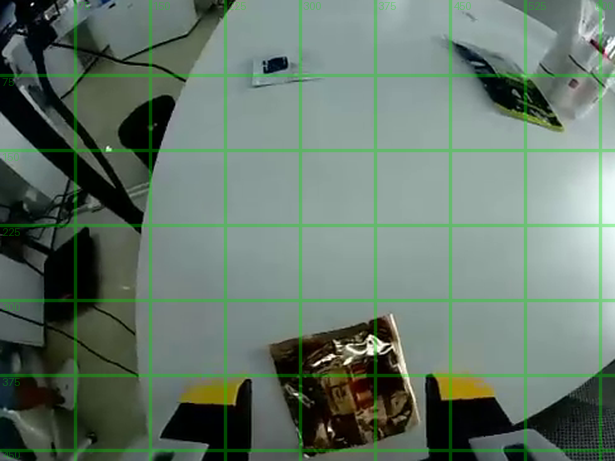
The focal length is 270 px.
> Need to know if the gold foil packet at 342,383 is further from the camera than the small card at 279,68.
no
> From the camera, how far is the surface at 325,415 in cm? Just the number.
10.4
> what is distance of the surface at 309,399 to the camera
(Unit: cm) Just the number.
10.7
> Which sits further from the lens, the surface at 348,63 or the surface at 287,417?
surface at 348,63
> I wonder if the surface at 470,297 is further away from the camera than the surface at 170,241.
no
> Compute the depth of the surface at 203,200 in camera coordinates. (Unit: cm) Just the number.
15.5
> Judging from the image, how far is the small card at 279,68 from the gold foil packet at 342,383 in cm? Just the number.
24.2
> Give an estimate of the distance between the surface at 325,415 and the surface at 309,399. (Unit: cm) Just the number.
1.1
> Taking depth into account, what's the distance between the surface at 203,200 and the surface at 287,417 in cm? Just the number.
13.0
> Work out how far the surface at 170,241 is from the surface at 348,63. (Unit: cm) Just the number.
20.8
